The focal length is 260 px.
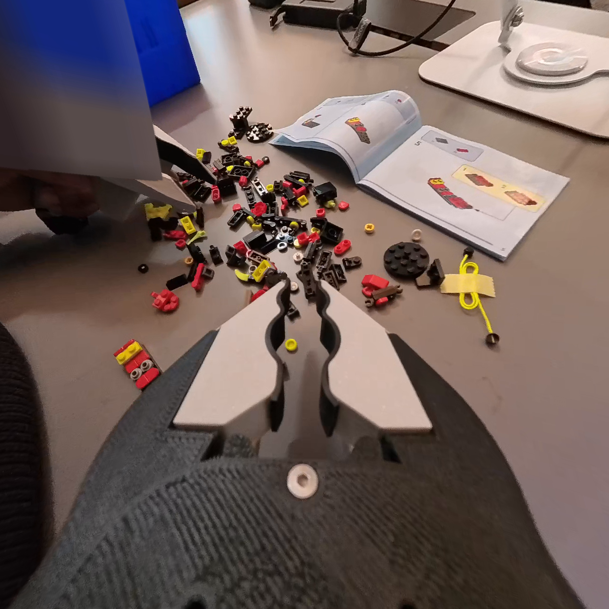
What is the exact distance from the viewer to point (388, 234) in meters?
0.209

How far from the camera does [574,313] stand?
0.161 meters

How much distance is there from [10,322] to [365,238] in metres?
0.307

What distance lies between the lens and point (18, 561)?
13.0 cm

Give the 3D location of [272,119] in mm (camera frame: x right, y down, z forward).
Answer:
(-39, -223, 307)

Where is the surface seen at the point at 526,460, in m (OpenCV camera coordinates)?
(0.114, 0.080, 0.132)

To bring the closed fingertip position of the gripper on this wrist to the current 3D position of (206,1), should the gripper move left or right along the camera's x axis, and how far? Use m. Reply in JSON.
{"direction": "left", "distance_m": 0.207}

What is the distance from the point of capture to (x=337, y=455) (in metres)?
0.144

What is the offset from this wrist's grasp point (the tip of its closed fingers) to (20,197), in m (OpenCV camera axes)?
(-0.242, -0.077, 0.065)

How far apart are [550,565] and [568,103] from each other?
37.5 cm

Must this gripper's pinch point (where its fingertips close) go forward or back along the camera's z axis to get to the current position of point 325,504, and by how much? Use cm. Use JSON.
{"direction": "back", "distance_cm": 10.6}

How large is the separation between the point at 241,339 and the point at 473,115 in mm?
332

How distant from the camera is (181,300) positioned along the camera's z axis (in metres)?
0.205

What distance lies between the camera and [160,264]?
0.225 meters

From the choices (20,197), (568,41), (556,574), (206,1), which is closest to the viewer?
(556,574)

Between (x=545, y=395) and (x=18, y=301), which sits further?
(x=18, y=301)

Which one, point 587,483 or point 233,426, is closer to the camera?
point 233,426

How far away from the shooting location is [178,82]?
0.355 meters

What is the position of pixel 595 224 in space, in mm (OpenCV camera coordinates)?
(214, -59, 188)

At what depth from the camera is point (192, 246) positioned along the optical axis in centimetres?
21.9

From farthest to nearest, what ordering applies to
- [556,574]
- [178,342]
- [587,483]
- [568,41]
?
[568,41], [178,342], [587,483], [556,574]

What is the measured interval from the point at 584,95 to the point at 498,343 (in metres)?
0.286

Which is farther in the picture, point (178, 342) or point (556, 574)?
point (178, 342)

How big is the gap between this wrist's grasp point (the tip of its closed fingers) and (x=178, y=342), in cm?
10.8

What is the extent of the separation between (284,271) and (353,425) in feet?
0.497

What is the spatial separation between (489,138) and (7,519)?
0.444 m

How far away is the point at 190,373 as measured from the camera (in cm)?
7.7
